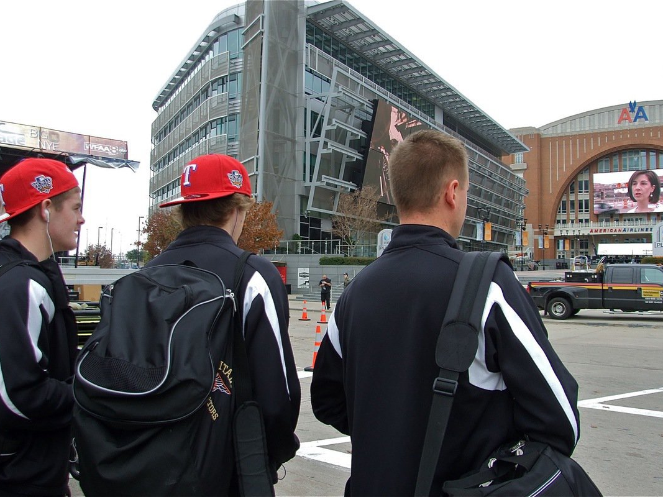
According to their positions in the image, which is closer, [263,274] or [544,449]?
[544,449]

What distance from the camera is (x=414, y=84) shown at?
56.7m

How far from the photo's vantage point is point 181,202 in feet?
7.67

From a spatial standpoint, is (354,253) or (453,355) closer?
(453,355)

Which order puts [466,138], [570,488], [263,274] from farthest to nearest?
[466,138], [263,274], [570,488]

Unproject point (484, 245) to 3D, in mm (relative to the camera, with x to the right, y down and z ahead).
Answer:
(23602, -435, 77901)

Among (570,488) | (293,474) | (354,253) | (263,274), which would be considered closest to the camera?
(570,488)

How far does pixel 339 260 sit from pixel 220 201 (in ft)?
108

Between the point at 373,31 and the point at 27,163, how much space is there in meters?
47.4

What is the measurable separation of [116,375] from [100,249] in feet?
245

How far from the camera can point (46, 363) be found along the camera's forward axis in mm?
2209

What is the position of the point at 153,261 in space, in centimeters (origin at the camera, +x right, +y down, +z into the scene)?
(-76, 5, 218)

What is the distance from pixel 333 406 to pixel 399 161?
3.52 ft

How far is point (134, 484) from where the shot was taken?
5.48ft

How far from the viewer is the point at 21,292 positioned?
216cm

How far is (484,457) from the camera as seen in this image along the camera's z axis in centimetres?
160

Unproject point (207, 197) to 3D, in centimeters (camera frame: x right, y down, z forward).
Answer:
(-54, -22, 223)

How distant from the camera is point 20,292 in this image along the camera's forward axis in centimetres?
216

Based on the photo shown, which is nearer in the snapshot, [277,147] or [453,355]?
[453,355]

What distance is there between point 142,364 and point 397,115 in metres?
48.4

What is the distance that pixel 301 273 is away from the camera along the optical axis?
36.9m

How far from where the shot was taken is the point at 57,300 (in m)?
2.32

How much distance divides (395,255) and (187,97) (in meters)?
58.3
